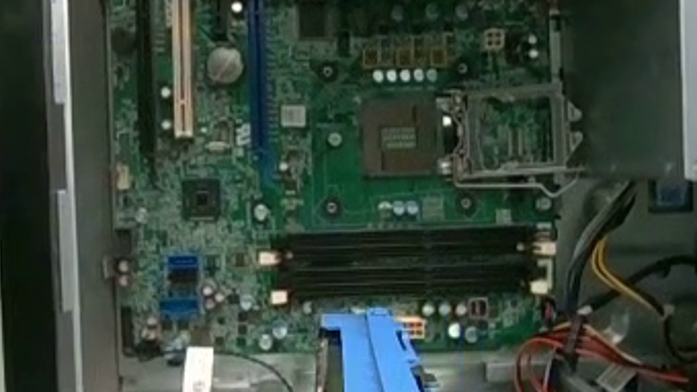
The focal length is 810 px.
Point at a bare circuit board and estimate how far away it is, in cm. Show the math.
Location: (343, 134)
Endpoints: (114, 138), (569, 130)
Apparent size = sqrt((569 - 114)^2 + (138 - 130)^2) = 455 px
Real size: about 24.3 cm
Distance = focal length * real size / apparent size = 810 * 24.3 / 455 = 43.3 cm
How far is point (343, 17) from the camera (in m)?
0.45
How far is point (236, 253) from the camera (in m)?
0.45
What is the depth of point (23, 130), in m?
0.29
